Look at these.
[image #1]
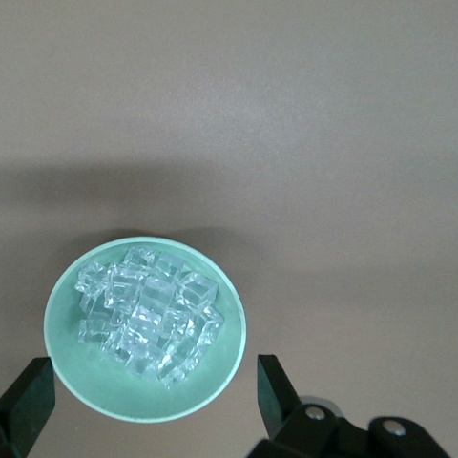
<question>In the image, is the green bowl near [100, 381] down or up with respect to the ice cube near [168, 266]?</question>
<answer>down</answer>
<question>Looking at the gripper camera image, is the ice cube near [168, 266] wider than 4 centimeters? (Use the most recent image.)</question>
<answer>No</answer>
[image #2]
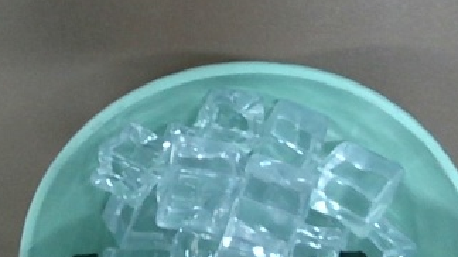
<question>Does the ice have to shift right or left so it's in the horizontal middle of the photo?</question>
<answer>left</answer>
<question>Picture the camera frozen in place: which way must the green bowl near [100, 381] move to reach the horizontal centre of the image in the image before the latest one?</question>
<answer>right</answer>
